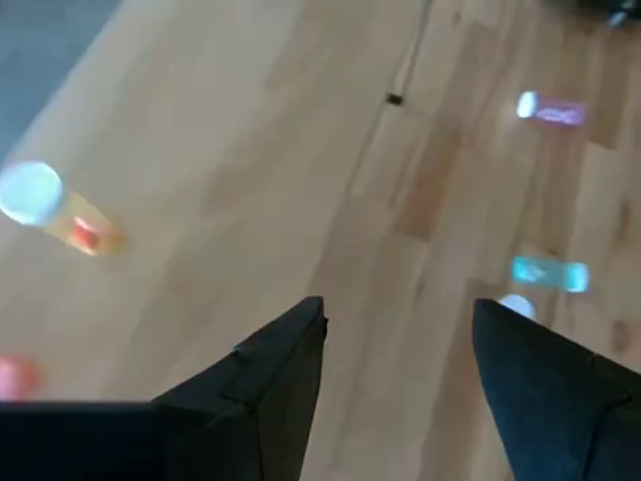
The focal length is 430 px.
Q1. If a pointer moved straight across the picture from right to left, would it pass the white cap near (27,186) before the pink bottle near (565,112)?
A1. no

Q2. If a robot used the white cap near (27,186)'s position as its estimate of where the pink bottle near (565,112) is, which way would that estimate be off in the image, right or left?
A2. left

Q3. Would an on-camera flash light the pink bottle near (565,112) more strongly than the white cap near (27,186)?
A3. no

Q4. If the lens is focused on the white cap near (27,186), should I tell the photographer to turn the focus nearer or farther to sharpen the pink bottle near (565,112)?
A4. farther

